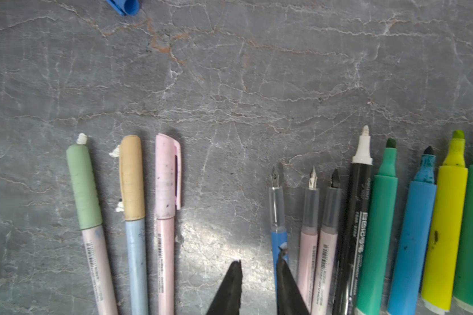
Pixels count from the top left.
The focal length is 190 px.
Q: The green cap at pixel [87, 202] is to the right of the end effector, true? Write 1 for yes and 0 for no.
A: 0
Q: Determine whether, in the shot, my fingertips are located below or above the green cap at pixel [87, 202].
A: below
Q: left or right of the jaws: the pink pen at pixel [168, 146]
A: left
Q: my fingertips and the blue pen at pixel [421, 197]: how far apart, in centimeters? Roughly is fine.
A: 12
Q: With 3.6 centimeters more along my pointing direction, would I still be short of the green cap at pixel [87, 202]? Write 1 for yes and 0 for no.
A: 1
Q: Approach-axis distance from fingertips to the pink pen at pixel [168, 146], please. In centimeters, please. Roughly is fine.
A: 7
